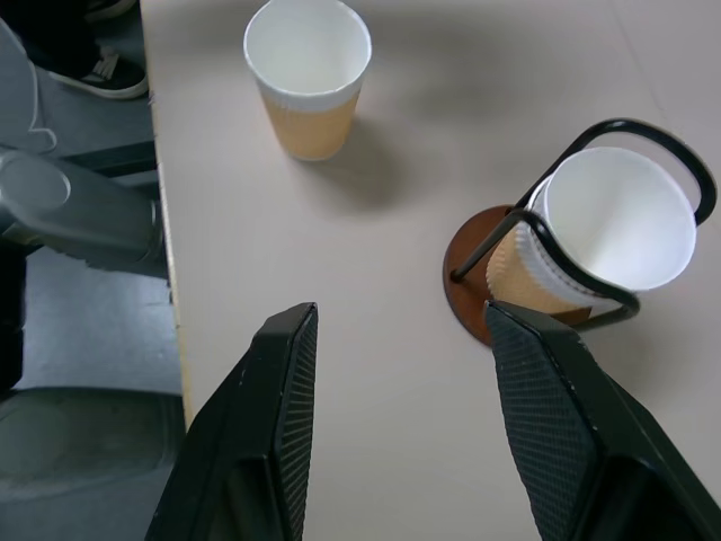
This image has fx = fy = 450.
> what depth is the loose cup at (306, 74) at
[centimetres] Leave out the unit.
30.2
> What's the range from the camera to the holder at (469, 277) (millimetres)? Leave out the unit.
312
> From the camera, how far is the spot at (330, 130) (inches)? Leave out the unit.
11.4
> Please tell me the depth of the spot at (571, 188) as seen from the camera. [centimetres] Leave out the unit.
22.3
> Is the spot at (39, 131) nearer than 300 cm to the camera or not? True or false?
true
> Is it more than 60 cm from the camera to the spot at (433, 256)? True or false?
false
